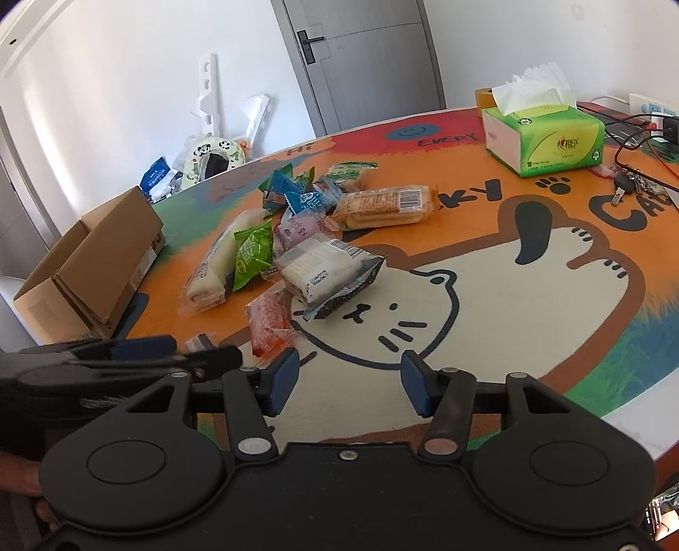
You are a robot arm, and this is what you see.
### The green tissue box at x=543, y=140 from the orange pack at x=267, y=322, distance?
roughly 31.9 centimetres

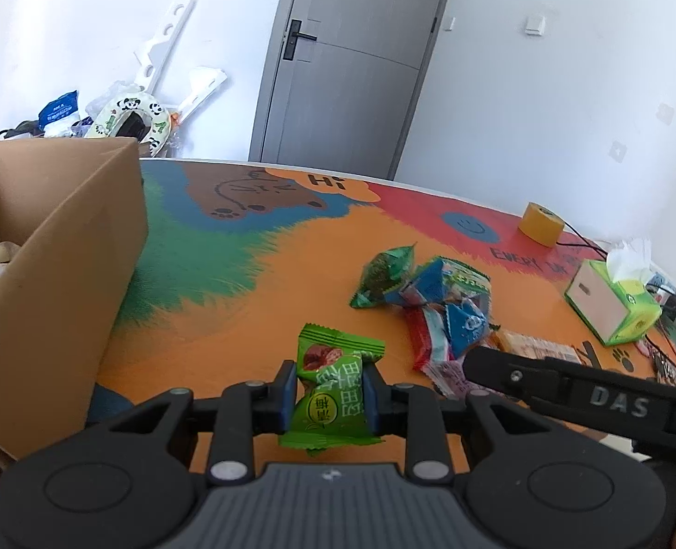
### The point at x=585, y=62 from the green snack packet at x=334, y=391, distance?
roughly 122.5 centimetres

